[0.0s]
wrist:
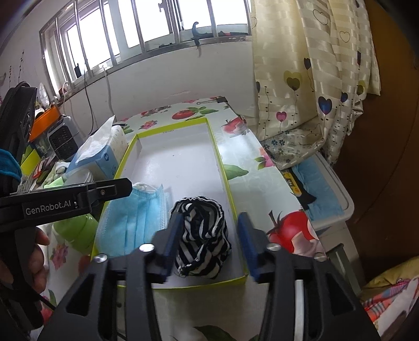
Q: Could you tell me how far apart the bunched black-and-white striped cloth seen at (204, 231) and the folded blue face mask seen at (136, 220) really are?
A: 84 millimetres.
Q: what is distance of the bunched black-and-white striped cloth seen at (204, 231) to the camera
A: 127 millimetres.
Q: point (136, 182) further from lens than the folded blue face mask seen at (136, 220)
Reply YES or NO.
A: YES.
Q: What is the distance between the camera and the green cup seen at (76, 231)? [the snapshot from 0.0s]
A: 128 millimetres.
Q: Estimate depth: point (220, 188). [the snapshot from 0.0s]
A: 206 millimetres.
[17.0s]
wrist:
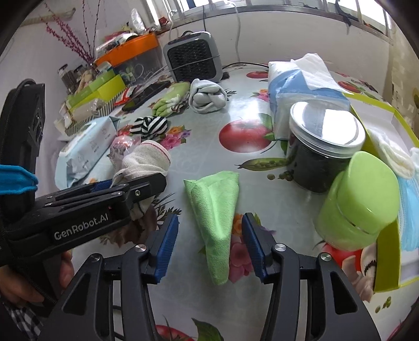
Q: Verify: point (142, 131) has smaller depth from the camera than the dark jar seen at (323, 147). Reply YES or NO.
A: NO.
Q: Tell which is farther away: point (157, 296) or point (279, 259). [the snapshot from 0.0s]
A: Point (157, 296).
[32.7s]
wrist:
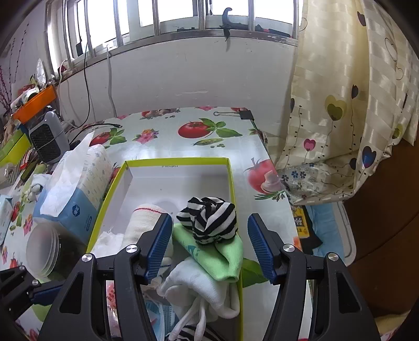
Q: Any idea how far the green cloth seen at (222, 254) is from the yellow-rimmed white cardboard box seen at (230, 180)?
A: 92 millimetres.
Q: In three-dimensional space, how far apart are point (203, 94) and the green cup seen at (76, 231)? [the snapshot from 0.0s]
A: 609 millimetres.
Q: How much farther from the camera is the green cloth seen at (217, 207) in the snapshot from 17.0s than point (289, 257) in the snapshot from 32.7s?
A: 57 millimetres.
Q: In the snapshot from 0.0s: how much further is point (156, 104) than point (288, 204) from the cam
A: 430 millimetres.
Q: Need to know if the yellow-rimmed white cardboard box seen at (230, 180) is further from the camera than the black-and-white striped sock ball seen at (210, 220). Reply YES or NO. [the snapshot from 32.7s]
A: YES.
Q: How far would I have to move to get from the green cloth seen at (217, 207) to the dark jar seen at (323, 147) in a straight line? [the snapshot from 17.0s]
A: 91 millimetres.
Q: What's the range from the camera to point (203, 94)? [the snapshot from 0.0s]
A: 582 millimetres.
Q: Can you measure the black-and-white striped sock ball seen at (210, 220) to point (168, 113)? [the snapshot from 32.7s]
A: 350 millimetres.
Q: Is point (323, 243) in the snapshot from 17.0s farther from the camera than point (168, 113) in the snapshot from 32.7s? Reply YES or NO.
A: NO.
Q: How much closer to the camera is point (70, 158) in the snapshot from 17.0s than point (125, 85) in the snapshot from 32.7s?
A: 248 millimetres.
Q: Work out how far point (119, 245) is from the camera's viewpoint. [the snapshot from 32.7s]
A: 133 millimetres.
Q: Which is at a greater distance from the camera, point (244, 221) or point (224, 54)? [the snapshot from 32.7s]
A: Point (224, 54).
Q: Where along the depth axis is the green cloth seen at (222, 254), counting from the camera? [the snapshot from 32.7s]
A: 111 millimetres.
